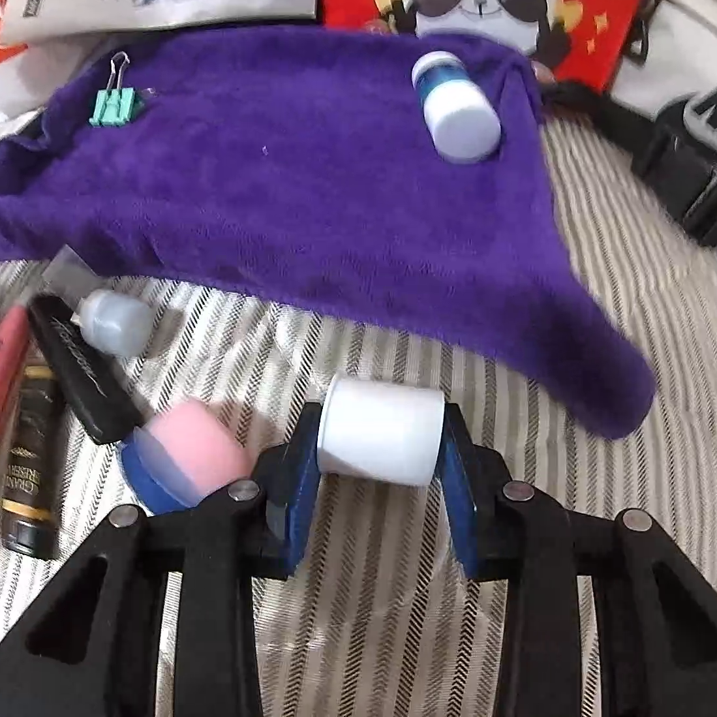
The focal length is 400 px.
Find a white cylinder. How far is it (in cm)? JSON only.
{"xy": [378, 429], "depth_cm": 9.6}
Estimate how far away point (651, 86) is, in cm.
21.0
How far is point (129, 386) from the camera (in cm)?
12.4
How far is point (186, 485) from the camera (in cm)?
9.4
